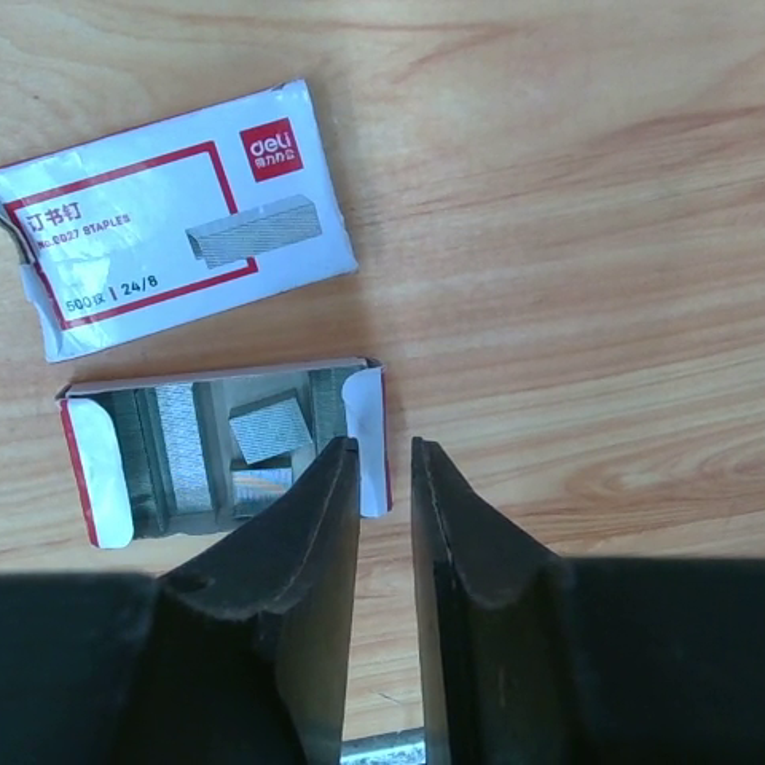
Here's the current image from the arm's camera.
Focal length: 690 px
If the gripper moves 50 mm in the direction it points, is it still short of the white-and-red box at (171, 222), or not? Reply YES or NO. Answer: NO
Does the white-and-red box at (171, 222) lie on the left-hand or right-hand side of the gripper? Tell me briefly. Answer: The white-and-red box at (171, 222)? left.
